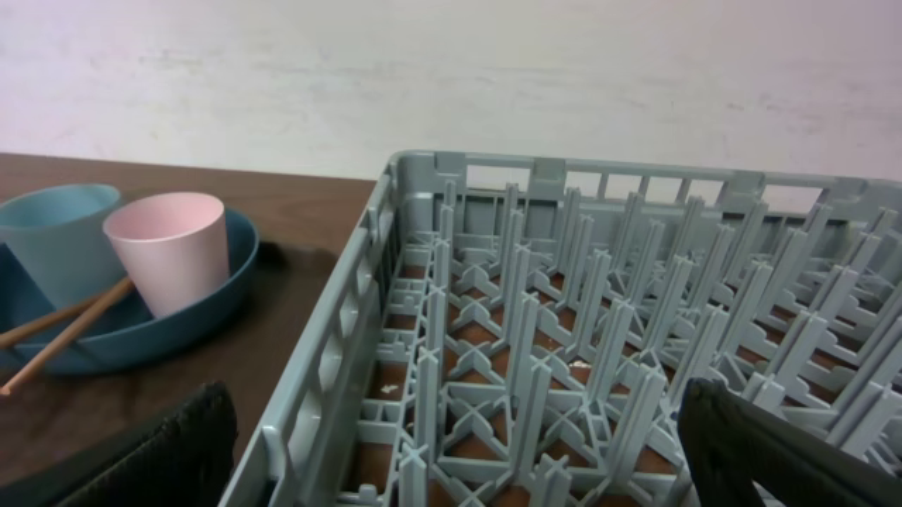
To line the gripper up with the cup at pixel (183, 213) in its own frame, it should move 206 mm to the left and 49 mm down.
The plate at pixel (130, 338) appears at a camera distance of 283 mm.
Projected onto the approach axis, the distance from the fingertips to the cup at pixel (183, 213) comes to 261 mm.
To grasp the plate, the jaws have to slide left.
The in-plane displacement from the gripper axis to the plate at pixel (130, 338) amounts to 199 mm to the left and 96 mm down.
